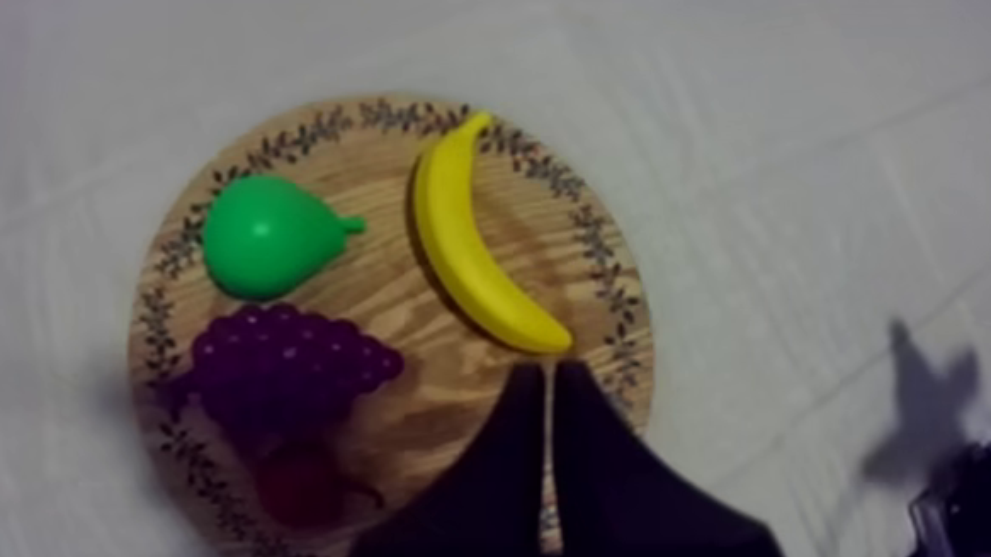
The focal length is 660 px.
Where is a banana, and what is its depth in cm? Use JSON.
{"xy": [490, 299], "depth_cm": 37.7}
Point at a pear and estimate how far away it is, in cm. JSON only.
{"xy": [276, 231], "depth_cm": 33.0}
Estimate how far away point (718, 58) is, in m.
0.52
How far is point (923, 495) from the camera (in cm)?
45.7
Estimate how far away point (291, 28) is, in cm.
42.6
